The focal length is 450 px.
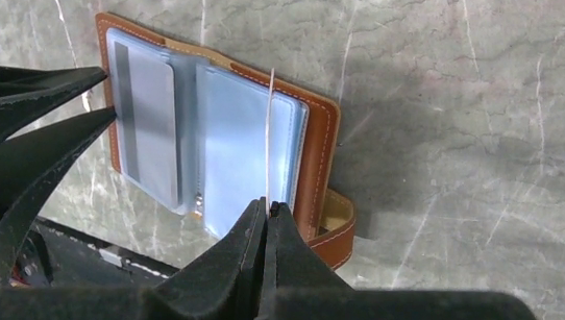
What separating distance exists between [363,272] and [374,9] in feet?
0.388

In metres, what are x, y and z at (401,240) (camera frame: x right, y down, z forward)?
(0.051, 0.034, 0.192)

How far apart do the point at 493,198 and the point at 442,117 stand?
0.113 ft

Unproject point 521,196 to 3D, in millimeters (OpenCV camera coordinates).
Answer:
(83, 13, 156)

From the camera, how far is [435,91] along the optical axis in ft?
0.523

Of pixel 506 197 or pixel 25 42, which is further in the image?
pixel 25 42

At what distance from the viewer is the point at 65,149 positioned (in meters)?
0.235

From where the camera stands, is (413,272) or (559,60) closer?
(559,60)

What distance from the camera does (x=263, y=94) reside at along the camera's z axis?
0.190 meters

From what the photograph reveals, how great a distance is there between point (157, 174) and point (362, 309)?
0.238 metres

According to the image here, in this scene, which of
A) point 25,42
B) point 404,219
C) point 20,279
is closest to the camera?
point 404,219

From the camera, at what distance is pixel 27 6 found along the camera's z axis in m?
0.297

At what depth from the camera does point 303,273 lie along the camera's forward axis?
85mm

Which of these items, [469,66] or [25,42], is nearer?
[469,66]

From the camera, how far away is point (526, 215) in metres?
0.157

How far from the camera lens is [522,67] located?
0.140 meters

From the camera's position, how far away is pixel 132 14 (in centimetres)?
23.8

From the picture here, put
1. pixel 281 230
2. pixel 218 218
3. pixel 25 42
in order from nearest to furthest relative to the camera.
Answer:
pixel 281 230, pixel 218 218, pixel 25 42

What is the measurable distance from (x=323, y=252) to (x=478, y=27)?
0.330ft

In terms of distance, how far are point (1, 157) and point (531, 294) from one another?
24.6cm

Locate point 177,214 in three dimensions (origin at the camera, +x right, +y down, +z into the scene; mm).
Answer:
(-66, 34, 286)

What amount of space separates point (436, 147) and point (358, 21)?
5.5cm

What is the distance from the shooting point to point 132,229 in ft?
1.074
